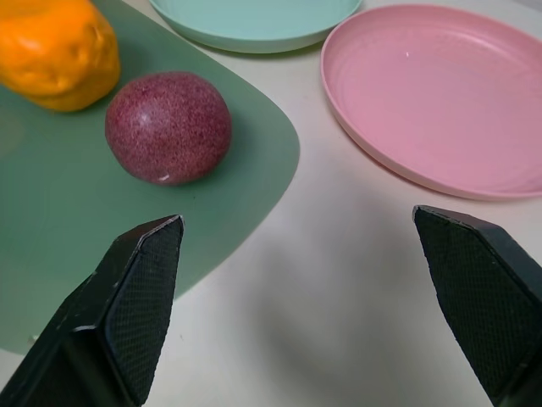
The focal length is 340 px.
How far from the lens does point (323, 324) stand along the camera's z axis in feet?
0.54

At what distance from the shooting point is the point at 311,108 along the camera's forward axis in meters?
0.24

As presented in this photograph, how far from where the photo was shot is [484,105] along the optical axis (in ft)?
0.83

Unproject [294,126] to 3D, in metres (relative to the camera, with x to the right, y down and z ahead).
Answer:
(0.019, -0.053, 0.234)

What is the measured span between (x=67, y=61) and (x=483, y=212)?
0.26 m

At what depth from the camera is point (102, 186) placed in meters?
0.19

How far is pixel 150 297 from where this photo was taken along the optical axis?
0.07 meters

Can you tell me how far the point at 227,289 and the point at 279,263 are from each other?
0.03 metres

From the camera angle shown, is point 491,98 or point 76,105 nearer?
point 76,105

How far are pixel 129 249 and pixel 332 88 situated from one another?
0.21m

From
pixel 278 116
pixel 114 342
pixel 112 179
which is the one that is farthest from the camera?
pixel 278 116

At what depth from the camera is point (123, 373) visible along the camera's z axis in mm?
62

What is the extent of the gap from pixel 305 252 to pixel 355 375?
64 mm

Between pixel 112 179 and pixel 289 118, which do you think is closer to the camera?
pixel 112 179

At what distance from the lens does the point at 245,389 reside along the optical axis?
146 millimetres

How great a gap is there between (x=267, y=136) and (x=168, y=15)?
137mm

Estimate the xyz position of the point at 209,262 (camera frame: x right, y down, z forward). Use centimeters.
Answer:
(-3.0, 3.1, 17.5)

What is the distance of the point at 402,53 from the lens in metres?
0.28

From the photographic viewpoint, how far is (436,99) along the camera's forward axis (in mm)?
254

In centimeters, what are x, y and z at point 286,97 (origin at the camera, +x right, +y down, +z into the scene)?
(1.5, -7.8, 24.9)

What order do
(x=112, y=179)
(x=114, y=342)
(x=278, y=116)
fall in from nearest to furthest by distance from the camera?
(x=114, y=342)
(x=112, y=179)
(x=278, y=116)

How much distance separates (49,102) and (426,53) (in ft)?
0.94

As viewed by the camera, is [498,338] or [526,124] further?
[526,124]
